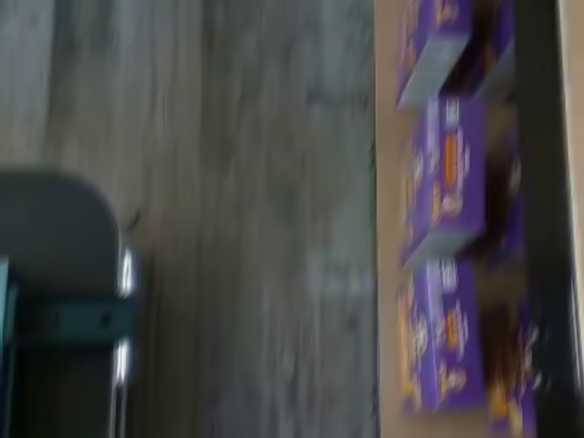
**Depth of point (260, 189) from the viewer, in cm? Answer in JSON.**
{"estimate_cm": 107.6}

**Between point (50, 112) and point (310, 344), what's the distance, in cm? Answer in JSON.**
{"estimate_cm": 45.3}

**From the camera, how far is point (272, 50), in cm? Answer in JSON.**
{"estimate_cm": 111.4}

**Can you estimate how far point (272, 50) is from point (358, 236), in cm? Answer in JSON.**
{"estimate_cm": 27.6}

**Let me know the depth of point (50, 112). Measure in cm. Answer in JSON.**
{"estimate_cm": 110.2}

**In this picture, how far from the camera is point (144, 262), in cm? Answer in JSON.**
{"estimate_cm": 106.0}

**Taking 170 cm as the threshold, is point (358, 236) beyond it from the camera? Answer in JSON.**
{"estimate": false}

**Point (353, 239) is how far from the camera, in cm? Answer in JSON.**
{"estimate_cm": 105.9}

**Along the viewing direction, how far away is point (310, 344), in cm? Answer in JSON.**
{"estimate_cm": 103.4}

